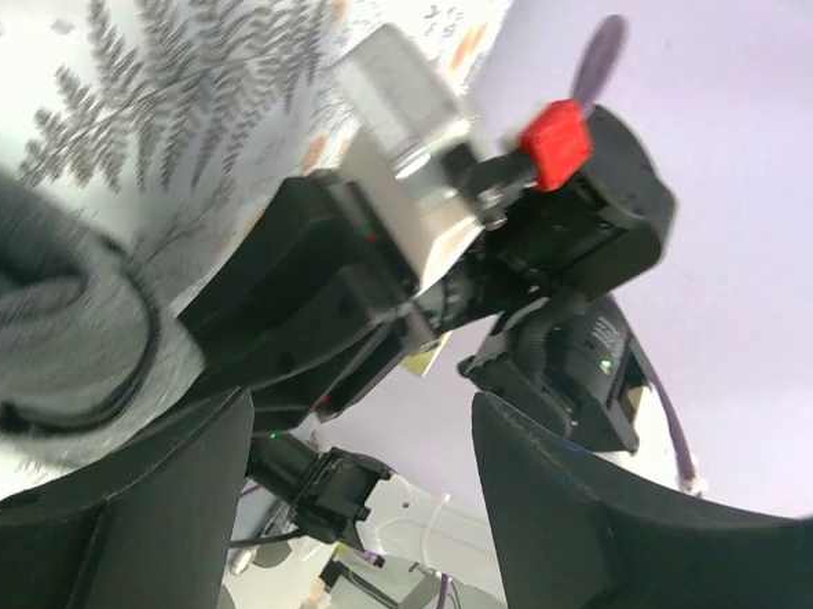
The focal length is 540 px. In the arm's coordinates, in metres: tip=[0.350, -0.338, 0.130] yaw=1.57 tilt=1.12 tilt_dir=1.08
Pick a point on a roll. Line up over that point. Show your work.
Roll: pixel (18, 309)
Going straight down, the gripper lands at: (49, 229)
Offset right in the picture ≈ -0.024 m
Offset up in the picture ≈ 0.031 m, after correcting for the viewing angle (in raw pixels, the point is below the landing spot)
Picture right, in the arm's axes = (cos(yaw), sin(yaw)) = (cos(1.57), sin(1.57)) = (0.001, 1.000)
Picture up, in the arm's axes = (-sin(yaw), cos(yaw)) = (-1.000, 0.001)
Move = offset right × picture right + offset up × picture up = -0.024 × (0.001, 1.000) + 0.031 × (-1.000, 0.001) = (-0.031, -0.024) m
Target = tip + move = (0.350, -0.338) + (-0.031, -0.024) = (0.319, -0.362) m
Length of the move = √((-0.031)² + (-0.024)²) = 0.039 m
Already lined up (within 0.02 m)? 0.039 ≥ 0.02, so no
